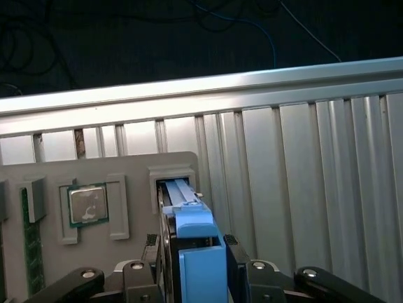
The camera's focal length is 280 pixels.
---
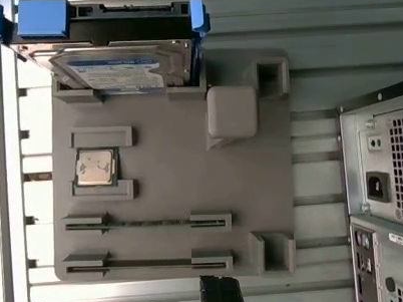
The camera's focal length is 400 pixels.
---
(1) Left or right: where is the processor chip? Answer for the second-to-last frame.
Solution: left
